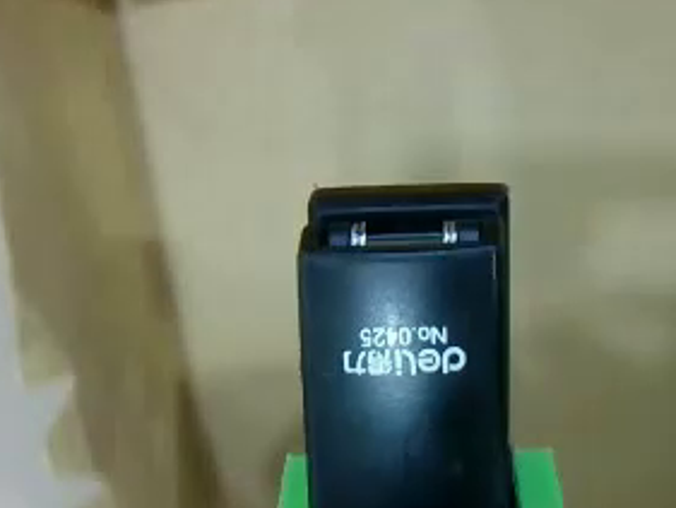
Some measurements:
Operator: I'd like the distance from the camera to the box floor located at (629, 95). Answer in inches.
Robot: I'd estimate 9.0 in.
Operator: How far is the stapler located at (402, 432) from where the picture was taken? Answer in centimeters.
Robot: It's roughly 11.9 cm from the lens.
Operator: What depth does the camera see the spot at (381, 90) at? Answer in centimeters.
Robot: I'd estimate 23.9 cm.
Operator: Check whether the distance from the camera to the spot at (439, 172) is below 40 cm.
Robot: Yes.
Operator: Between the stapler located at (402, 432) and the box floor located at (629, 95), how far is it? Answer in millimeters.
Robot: Best guess: 148 mm.
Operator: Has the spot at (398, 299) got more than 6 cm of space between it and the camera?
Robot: Yes.
